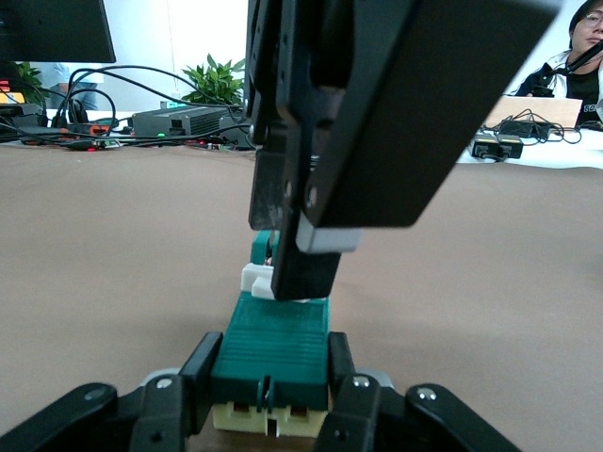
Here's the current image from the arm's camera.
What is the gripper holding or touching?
A green plastic block-like part
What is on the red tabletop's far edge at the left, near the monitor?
The tabletop is brown; cables and electronics are there.
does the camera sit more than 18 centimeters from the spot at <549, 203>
Yes.
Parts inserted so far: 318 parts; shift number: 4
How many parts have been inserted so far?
318 parts
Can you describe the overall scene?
A black robot gripper is working over a brown tabletop, with a green, white and pale yellow plastic part between its fingers and another black arm reaching down from above. Behind it are cables, a grey electronic box, a monitor and green leafy plants. A person wearing glasses sits at the upper right.
